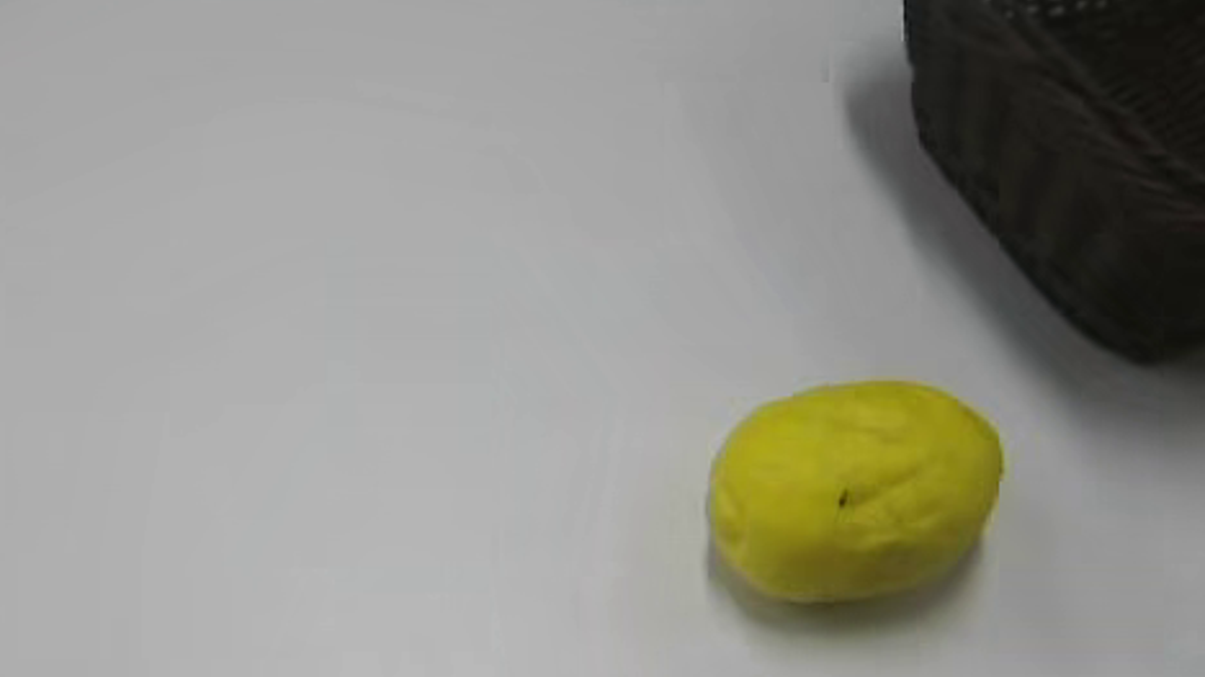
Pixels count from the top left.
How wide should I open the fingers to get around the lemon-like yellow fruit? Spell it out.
Eight centimetres
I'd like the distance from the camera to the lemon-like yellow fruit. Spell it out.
Thirty-four centimetres
